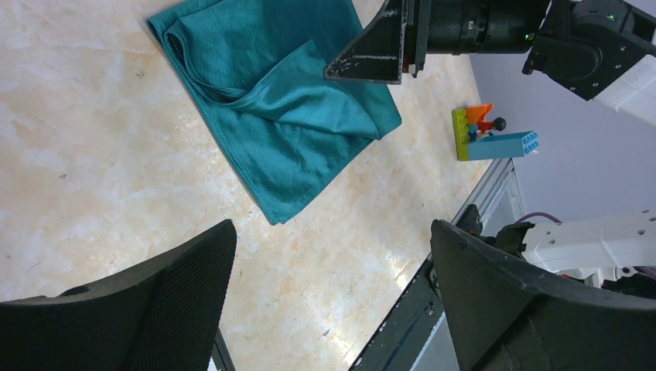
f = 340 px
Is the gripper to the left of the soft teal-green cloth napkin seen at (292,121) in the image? No
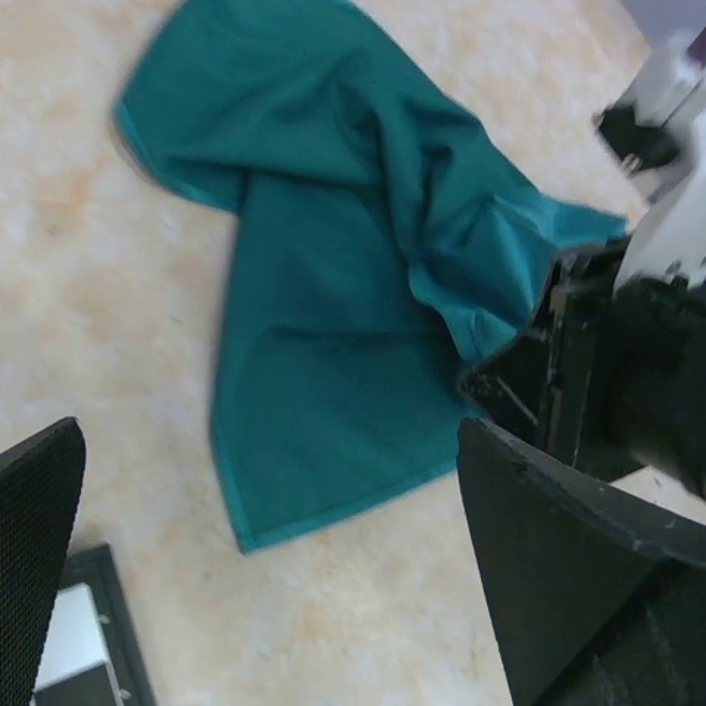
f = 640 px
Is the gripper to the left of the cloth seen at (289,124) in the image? Yes
